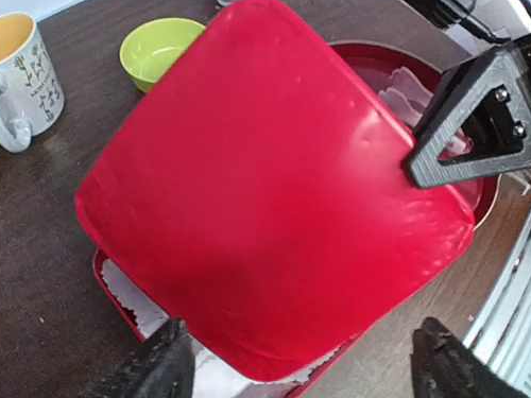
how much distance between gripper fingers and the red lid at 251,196 The red lid at 251,196 is 9.3 cm away.
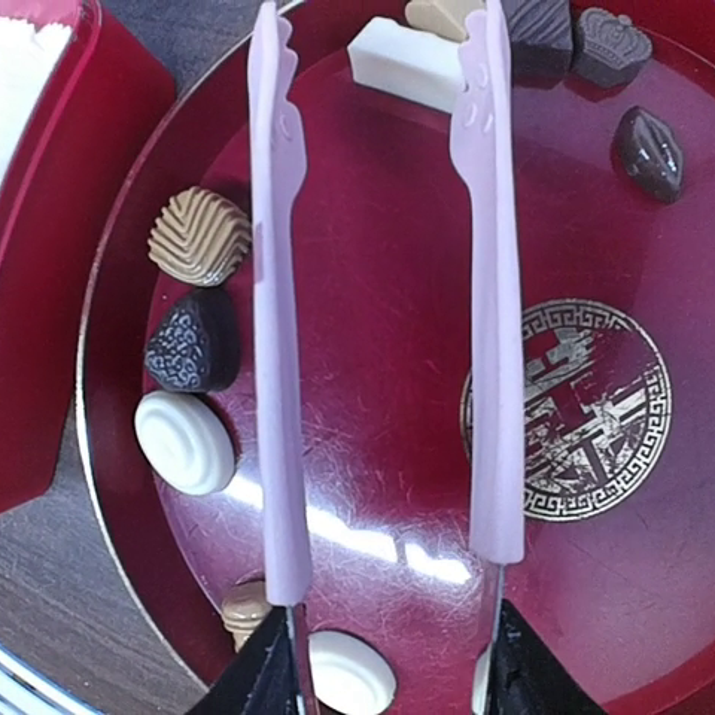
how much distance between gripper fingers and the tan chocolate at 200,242 The tan chocolate at 200,242 is 11.1 cm away.
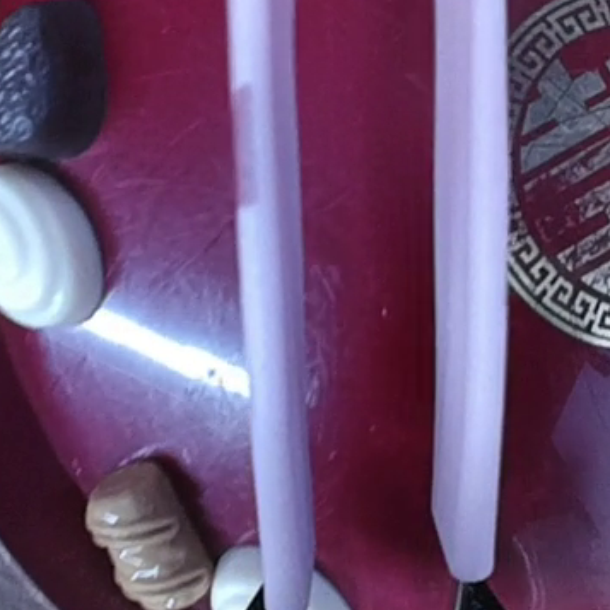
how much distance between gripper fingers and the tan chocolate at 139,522 The tan chocolate at 139,522 is 5.0 cm away.
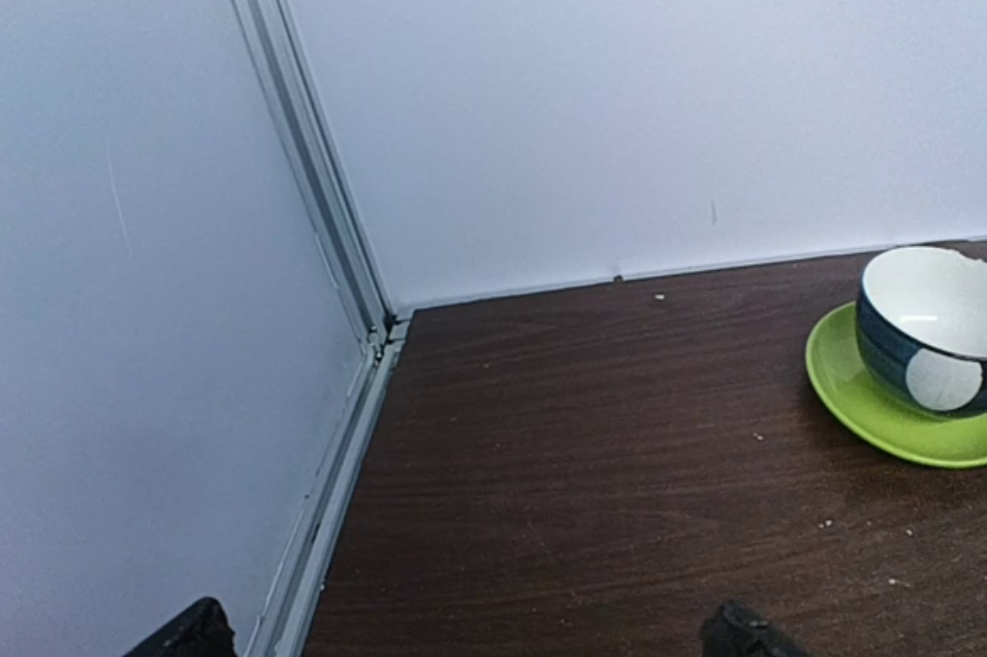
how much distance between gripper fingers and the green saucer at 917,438 The green saucer at 917,438 is 27.7 cm away.
